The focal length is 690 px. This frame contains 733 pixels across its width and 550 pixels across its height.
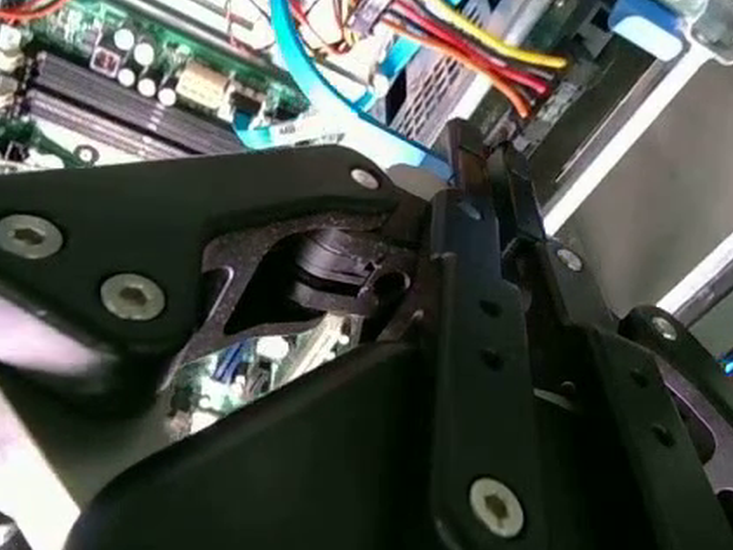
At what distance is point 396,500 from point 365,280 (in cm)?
4.9

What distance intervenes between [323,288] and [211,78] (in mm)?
226

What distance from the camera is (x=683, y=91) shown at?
0.831ft

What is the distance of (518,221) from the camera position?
13.2 centimetres

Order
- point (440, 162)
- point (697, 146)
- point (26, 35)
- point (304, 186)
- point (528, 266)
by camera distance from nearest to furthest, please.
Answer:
1. point (304, 186)
2. point (528, 266)
3. point (440, 162)
4. point (697, 146)
5. point (26, 35)

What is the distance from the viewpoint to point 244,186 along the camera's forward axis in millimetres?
97

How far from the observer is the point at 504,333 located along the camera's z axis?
0.09m

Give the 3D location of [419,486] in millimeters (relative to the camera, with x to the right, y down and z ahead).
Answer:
(5, 20, 68)

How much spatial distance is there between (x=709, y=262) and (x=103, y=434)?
0.17m

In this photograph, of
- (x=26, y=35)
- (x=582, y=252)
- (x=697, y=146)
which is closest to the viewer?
(x=697, y=146)

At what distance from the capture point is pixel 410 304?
10.3 centimetres

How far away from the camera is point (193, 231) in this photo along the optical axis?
0.281ft

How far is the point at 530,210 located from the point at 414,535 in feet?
0.28

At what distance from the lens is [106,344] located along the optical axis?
2.71 inches

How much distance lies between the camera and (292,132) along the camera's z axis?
0.915 ft

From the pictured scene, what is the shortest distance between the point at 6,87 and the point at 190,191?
26.2 cm

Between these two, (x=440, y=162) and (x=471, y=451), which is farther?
(x=440, y=162)

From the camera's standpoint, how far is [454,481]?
6.6cm

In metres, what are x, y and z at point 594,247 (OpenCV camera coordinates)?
(0.094, -0.011, 0.277)

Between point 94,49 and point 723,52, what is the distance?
256 mm

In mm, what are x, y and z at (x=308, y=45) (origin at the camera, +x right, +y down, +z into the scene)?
(-27, -105, 312)

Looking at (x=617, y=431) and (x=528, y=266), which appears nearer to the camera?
(x=617, y=431)

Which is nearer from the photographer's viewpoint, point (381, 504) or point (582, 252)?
point (381, 504)
